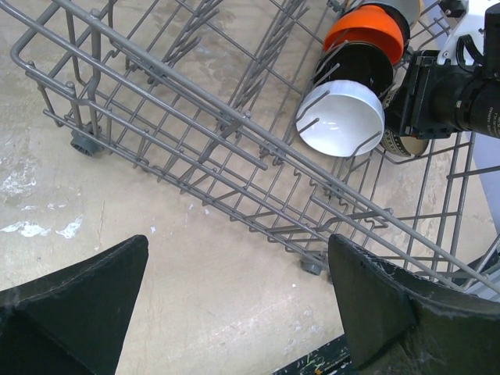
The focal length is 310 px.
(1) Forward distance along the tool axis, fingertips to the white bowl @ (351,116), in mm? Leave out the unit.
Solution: 270
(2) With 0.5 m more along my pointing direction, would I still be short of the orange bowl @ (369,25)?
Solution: nope
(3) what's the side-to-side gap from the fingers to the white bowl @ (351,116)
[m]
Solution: right: 0.144
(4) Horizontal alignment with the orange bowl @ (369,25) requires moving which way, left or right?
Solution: right
